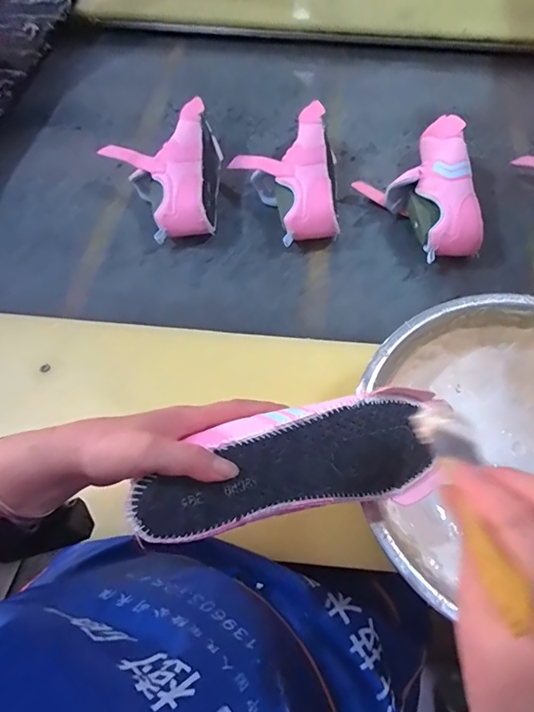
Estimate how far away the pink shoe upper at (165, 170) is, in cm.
70.9
